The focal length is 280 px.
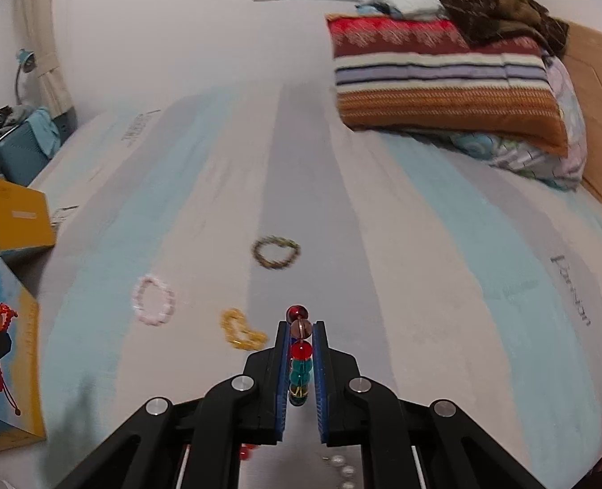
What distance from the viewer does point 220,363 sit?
0.826 ft

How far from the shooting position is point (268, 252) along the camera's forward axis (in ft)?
1.188

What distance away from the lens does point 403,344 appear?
0.864 feet

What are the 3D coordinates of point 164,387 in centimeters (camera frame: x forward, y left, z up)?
(22.8, 14.1, -14.4)

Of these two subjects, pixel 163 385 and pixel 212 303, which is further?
pixel 212 303

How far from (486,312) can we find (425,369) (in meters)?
0.121

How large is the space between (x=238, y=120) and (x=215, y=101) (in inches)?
9.76

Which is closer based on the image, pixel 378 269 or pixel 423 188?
pixel 378 269

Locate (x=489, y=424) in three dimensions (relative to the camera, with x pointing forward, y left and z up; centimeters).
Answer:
(18.3, -19.1, -17.8)

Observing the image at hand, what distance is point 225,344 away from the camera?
26.8 cm

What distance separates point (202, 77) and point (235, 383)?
4.024ft

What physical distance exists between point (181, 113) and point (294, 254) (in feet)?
2.705

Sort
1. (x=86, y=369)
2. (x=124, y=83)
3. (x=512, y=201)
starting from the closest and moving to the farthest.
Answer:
(x=86, y=369), (x=512, y=201), (x=124, y=83)

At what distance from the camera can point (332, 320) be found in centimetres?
28.8

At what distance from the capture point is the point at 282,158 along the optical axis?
1.915 feet

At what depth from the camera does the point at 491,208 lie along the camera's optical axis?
439 mm

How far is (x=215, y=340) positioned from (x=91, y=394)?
0.173m

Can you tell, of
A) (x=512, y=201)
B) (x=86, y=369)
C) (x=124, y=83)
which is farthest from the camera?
(x=124, y=83)

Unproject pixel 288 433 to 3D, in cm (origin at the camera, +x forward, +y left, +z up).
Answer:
(20.3, 1.2, -16.8)

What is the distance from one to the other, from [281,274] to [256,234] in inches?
3.39

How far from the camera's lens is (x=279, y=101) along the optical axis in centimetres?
85.6

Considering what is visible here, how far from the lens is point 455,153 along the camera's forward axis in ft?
2.108
